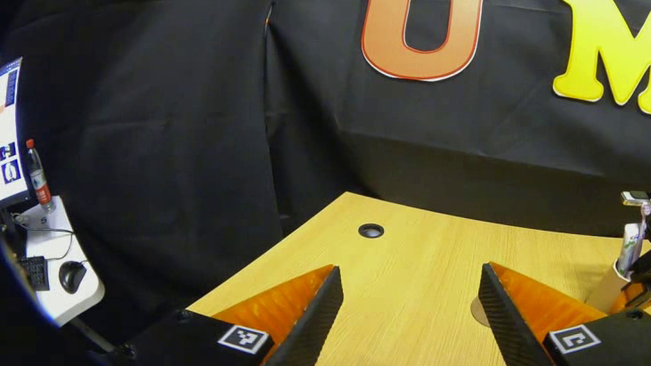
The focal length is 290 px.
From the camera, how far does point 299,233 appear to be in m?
0.61

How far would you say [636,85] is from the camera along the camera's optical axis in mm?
281

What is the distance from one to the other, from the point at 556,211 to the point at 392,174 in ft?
1.41

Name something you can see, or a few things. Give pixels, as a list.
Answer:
- cup (607, 288)
- bottle (36, 174)
- small white table (80, 299)

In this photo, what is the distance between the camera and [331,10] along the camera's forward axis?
606 millimetres

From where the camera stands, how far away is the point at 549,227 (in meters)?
0.54

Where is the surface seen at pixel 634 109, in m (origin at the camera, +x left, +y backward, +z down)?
(-0.630, -0.309, -0.163)

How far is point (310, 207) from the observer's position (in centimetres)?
89.0

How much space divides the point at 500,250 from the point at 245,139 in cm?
71.6

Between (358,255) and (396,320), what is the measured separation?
0.601ft

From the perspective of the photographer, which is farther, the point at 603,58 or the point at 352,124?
the point at 352,124

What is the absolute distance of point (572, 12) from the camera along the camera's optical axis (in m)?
0.32

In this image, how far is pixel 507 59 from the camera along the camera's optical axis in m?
0.45

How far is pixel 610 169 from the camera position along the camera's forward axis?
0.39 metres

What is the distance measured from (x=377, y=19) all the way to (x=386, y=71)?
15.5cm

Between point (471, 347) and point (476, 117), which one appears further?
point (476, 117)

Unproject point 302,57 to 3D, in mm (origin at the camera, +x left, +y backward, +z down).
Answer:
(80, -677, -360)
